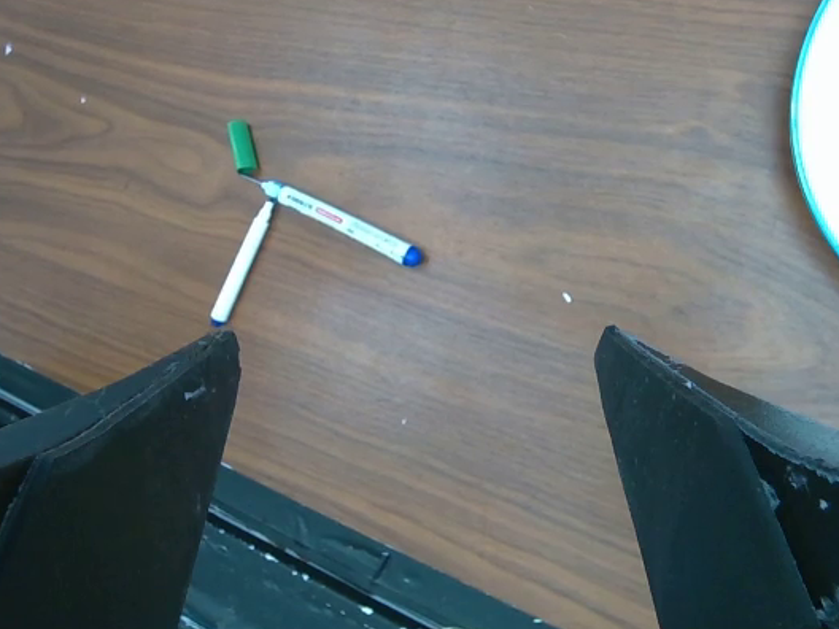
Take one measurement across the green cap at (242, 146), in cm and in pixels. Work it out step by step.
True span ≈ 3.3 cm
Edges: (235, 119), (249, 173)
Span in the image = √((249 - 235)² + (173 - 119)²) = 56 px
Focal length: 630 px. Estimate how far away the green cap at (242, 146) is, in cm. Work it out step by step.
Depth = focal length × true span / span in the image = 630 × 3.3 / 56 = 37.1 cm
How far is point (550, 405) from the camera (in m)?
0.316
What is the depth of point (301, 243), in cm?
36.6
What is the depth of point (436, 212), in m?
0.337
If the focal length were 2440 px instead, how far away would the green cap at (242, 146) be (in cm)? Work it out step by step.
Depth = focal length × true span / span in the image = 2440 × 3.3 / 56 = 143.8 cm
